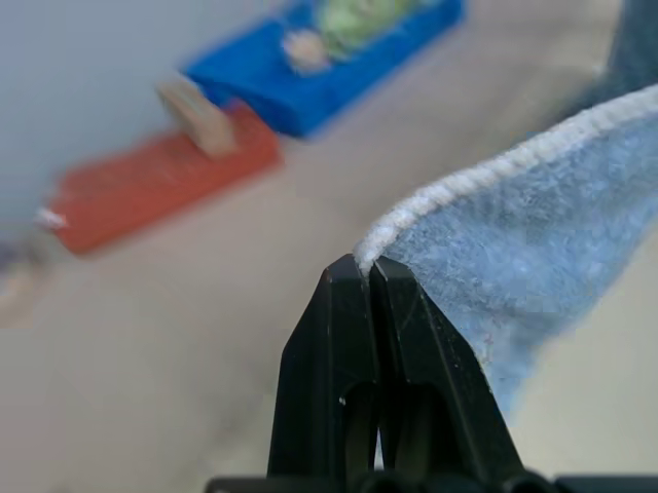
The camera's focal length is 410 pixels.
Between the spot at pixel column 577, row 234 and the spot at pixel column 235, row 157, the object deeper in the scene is the spot at pixel column 235, row 157.
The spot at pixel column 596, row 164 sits 10.2 centimetres from the camera.
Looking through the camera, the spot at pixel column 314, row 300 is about 7.7 centimetres away.
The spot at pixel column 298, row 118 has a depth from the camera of 43.9 centimetres.
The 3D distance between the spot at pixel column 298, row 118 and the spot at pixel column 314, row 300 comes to 39.3 centimetres.
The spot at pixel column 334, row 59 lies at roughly 54.6 centimetres from the camera.
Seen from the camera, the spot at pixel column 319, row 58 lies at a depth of 54.7 centimetres.
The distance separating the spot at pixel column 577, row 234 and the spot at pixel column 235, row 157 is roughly 33.3 centimetres.
